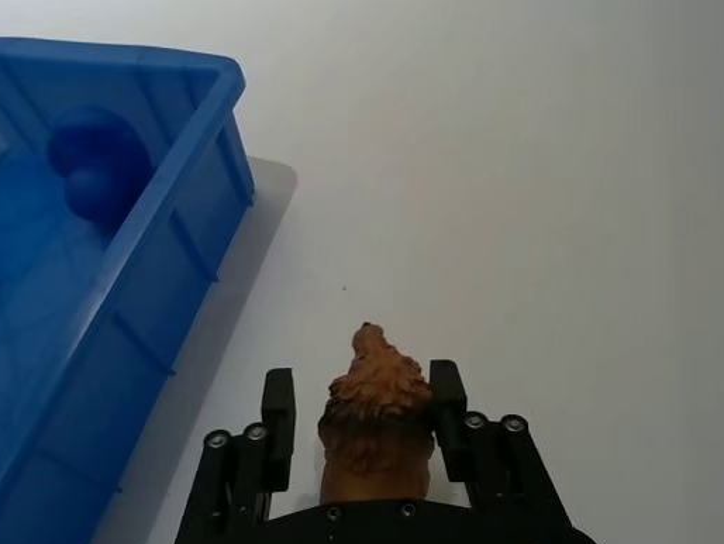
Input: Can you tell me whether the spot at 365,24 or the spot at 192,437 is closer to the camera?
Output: The spot at 192,437
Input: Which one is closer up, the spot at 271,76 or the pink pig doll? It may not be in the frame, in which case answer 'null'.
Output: null
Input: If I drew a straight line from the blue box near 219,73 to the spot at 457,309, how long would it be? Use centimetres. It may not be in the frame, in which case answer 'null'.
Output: Approximately 14.3 cm
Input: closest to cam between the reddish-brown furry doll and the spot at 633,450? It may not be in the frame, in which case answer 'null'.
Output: The reddish-brown furry doll
